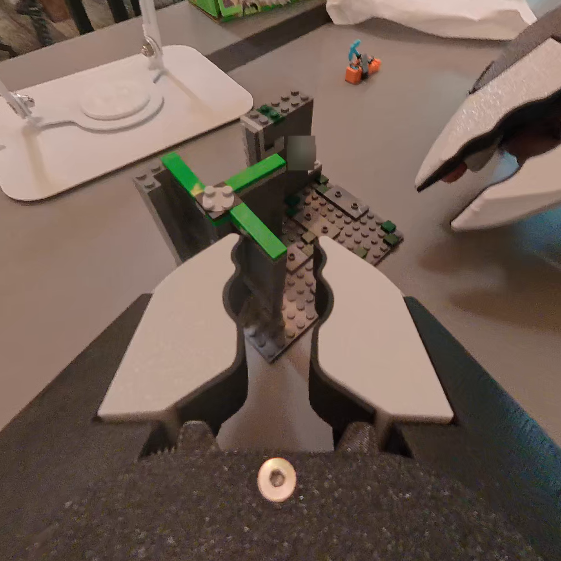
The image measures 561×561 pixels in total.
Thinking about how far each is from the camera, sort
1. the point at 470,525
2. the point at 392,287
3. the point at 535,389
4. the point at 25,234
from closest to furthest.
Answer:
the point at 470,525 < the point at 392,287 < the point at 535,389 < the point at 25,234

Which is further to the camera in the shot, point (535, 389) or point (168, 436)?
point (535, 389)

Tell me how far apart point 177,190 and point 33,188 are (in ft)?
0.546

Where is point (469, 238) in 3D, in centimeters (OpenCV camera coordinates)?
(13.5, -3.1, 22.3)

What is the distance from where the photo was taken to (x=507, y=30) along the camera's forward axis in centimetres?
34.4

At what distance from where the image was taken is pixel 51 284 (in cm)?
20.7

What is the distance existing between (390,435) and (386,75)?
0.378m

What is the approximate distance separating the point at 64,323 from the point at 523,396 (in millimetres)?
264

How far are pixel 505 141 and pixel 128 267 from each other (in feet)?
0.862

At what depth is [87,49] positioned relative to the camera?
357 mm

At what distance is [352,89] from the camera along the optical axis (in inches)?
12.47

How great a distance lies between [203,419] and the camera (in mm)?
70

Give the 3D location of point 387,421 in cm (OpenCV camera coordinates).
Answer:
(2.1, 2.7, 6.4)

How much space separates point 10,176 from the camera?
24.9 centimetres

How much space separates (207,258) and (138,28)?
1.468 ft

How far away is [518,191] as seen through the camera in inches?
5.81

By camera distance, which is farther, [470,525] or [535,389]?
[535,389]

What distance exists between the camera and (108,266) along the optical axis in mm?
214

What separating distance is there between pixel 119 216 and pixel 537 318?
289mm

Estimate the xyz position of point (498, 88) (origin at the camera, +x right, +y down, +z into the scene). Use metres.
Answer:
(0.114, -0.102, 0.159)

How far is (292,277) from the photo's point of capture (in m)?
0.203

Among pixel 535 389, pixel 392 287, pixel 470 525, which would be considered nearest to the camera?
pixel 470 525

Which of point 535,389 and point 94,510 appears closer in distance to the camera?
point 94,510
